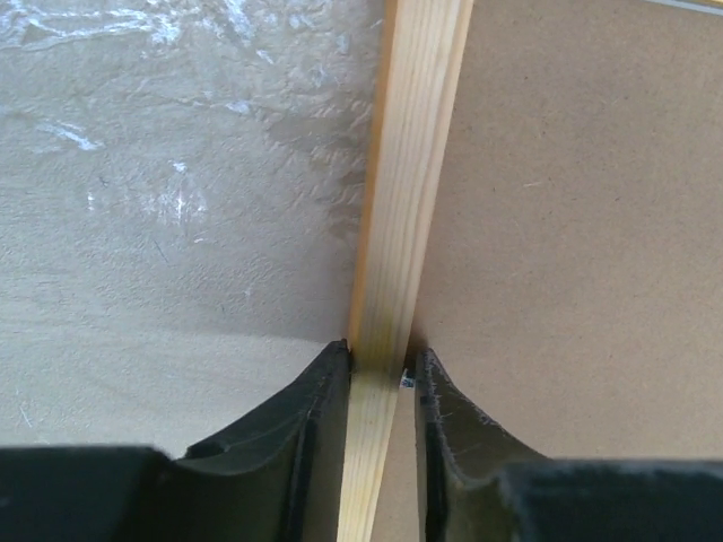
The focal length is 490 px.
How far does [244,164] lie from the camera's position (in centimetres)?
12.4

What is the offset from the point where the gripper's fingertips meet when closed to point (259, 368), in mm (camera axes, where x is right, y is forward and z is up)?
(-39, 11, -6)

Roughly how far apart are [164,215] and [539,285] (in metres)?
0.11

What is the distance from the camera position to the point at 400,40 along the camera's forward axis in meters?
0.10

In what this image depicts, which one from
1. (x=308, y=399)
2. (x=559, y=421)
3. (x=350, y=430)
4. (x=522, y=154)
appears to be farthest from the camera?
(x=559, y=421)

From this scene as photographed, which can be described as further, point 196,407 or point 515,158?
point 196,407

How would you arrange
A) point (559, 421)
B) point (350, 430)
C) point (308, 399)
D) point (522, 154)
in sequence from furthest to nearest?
point (559, 421), point (350, 430), point (522, 154), point (308, 399)

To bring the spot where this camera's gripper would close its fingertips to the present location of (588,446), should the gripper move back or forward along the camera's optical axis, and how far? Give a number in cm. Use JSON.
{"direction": "forward", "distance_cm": 3.4}

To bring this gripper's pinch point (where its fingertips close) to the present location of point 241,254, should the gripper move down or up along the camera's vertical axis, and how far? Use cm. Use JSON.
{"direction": "up", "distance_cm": 3.0}

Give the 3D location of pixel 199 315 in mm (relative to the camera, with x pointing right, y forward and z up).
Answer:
(-47, 146, -13)

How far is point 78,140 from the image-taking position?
4.66 inches

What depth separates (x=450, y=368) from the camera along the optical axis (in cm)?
15.8

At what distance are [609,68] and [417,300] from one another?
7.9 cm

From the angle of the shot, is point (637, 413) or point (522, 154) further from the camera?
point (637, 413)

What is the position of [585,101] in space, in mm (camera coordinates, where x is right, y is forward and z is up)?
(56, 116, 42)

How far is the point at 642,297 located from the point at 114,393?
17.0cm

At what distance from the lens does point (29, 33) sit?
0.11 m

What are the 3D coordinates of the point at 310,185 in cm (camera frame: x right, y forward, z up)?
(-1.3, 12.8, 2.2)

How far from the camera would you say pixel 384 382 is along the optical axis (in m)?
0.15

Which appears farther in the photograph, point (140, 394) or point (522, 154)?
point (140, 394)

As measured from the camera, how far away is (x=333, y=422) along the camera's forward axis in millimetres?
111

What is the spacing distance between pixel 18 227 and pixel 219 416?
81mm

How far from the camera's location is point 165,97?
115mm

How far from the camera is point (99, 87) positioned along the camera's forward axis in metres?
0.11

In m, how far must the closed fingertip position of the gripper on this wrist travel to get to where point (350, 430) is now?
0.03

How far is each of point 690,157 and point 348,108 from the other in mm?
94

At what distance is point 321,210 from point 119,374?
0.270ft
